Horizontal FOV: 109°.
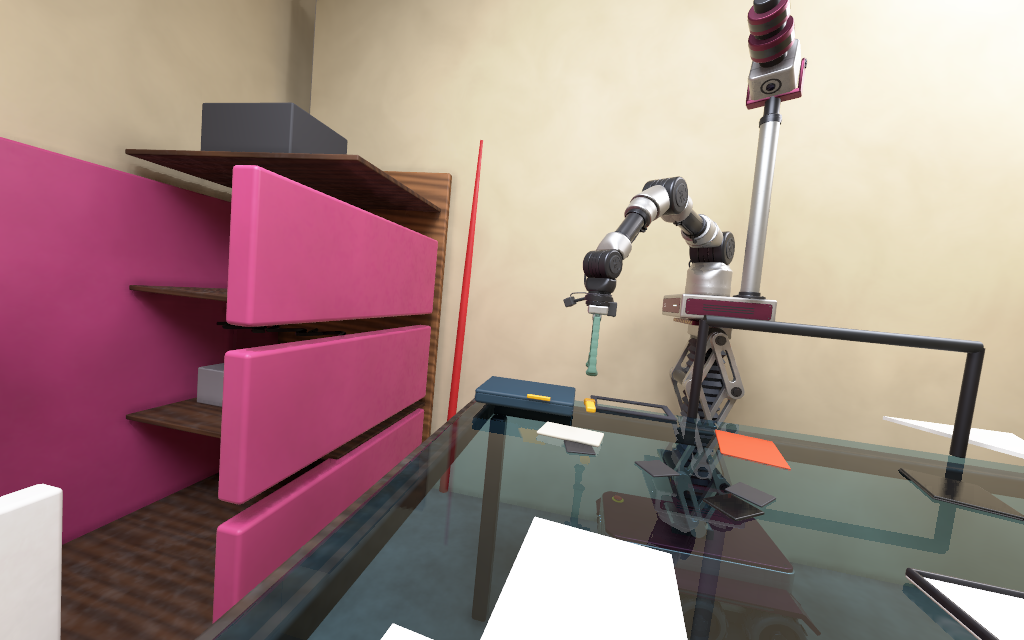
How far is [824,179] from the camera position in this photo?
1.561 meters

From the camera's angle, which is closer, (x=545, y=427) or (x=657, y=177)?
(x=545, y=427)

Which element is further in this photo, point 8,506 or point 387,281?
point 387,281

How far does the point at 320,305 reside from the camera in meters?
1.042

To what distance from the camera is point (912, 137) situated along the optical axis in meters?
1.494

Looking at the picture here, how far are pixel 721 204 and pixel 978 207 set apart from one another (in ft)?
3.078

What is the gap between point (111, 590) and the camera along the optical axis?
3.679 feet

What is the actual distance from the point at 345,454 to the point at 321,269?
26.14 inches

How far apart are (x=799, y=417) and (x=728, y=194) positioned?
103.2 centimetres

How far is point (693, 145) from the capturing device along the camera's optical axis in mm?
1653

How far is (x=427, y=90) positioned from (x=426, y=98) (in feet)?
0.130

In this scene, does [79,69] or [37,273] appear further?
[79,69]

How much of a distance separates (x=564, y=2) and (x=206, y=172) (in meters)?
1.757

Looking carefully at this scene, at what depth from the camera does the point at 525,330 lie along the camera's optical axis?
1.840 meters

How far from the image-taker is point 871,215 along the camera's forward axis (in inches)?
60.39

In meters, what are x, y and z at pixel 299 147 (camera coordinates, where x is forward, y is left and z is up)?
(1.297, 0.748, 0.607)

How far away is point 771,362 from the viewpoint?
5.356 feet

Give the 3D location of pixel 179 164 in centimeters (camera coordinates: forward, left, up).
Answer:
(143.3, 129.3, 60.5)

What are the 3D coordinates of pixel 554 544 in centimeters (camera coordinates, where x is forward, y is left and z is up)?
(46.3, -5.3, -28.2)

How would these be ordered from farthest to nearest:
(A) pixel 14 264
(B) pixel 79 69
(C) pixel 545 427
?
(B) pixel 79 69
(A) pixel 14 264
(C) pixel 545 427

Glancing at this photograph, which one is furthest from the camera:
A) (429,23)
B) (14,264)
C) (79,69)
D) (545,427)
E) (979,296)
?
(429,23)

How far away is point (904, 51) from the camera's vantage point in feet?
4.875

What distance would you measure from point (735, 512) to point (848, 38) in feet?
6.649
